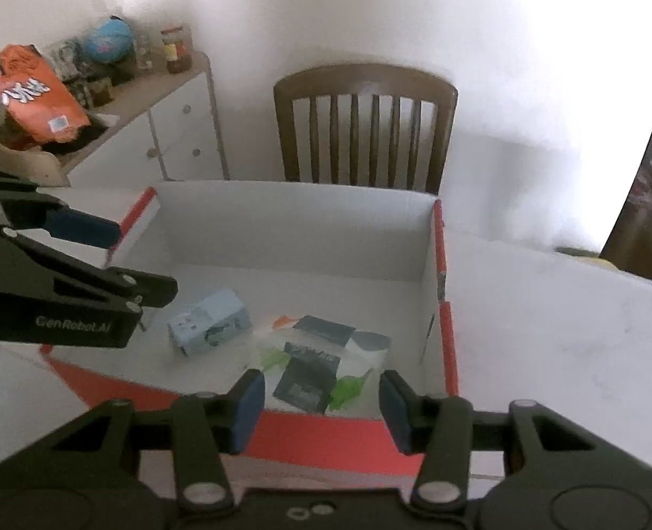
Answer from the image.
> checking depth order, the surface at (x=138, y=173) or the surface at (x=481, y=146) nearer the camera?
surface at (x=138, y=173)
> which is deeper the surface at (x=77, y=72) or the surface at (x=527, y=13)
surface at (x=77, y=72)
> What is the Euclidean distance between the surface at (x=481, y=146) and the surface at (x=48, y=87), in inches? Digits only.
41.0
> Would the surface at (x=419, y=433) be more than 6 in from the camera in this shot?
Nope
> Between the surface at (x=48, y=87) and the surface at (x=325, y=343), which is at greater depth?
surface at (x=48, y=87)
